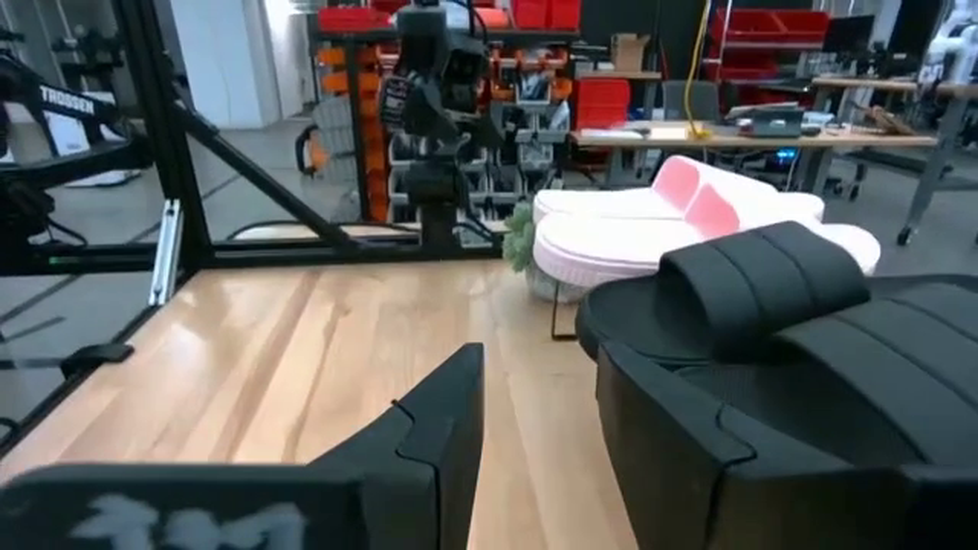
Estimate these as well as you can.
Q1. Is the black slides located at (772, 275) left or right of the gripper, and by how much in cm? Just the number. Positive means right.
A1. 12.4

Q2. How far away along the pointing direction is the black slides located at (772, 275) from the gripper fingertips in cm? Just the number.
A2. 12.3

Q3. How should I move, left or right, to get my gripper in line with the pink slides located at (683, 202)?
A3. right

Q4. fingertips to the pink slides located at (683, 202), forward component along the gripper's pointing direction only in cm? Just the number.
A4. 32.0

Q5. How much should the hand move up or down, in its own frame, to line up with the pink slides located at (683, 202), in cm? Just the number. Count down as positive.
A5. 3.2

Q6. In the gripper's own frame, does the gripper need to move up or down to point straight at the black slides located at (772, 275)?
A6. down

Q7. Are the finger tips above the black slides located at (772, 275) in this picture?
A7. no

